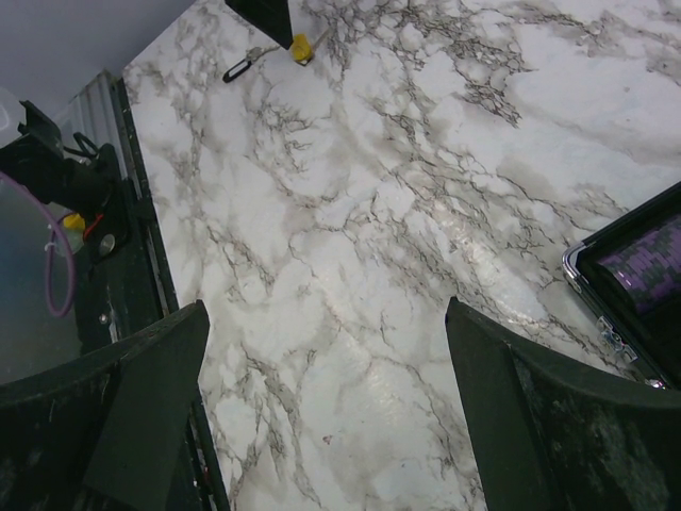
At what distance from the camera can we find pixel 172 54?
644 millimetres

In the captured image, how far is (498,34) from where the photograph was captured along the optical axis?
38.9cm

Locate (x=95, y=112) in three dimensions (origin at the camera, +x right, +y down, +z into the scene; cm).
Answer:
(-41.8, -24.5, 69.6)

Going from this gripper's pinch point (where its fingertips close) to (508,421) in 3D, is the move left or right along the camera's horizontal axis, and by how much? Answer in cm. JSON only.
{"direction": "right", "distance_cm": 4.4}

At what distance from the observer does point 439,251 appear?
0.344m

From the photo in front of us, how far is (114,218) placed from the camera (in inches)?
21.76

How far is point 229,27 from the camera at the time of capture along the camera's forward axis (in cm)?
59.7

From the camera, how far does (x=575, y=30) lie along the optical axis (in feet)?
1.166

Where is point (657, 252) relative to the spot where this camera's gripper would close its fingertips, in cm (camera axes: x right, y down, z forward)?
(18.5, -2.2, 8.6)

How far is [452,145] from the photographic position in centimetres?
37.1

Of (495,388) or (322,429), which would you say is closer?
(495,388)

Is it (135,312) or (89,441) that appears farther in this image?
(135,312)

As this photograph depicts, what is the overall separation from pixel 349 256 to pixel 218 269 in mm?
155

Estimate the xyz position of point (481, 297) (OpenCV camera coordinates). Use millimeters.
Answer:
(105, 30, 317)

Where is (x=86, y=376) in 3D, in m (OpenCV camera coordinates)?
(-0.052, 0.024, 0.084)

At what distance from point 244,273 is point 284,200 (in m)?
0.086

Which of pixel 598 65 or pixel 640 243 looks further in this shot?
pixel 598 65

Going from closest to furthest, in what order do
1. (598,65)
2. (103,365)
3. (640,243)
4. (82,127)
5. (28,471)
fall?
(28,471) < (103,365) < (640,243) < (598,65) < (82,127)

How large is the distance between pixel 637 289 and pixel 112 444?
10.35 inches

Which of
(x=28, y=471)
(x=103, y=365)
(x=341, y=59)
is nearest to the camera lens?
(x=28, y=471)

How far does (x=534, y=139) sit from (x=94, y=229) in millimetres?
548

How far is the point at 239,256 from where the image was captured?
0.441 metres

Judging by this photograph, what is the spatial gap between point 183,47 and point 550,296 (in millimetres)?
629

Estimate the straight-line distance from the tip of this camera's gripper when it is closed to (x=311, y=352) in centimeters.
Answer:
22.6

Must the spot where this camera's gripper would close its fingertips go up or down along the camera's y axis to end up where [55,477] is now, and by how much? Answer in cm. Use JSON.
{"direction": "down", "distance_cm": 1.8}

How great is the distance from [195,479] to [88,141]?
1.735 ft

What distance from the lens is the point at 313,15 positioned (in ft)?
1.706
